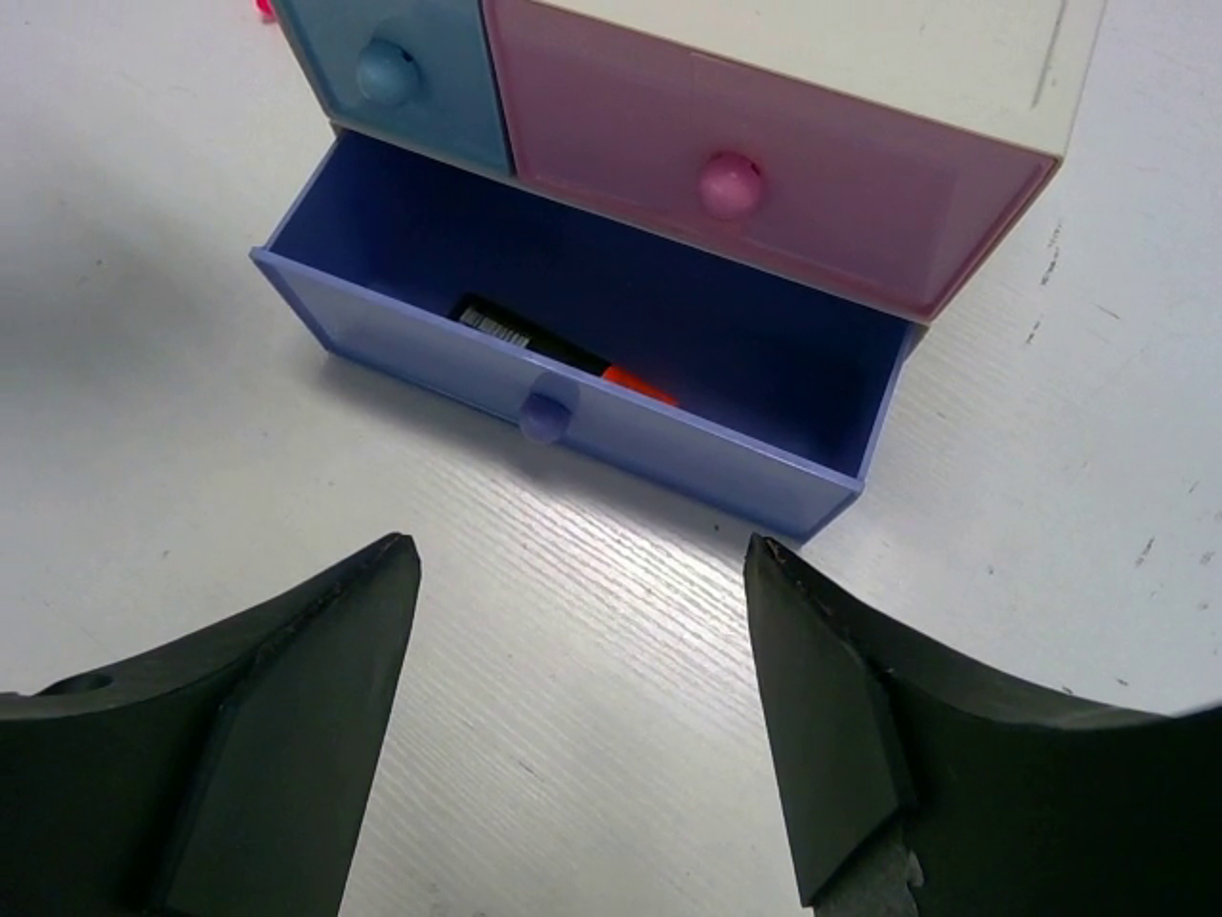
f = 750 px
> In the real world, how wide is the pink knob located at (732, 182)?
1.8 cm
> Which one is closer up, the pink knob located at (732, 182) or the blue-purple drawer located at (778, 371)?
The pink knob
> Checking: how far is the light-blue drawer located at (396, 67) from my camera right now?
22.8 cm
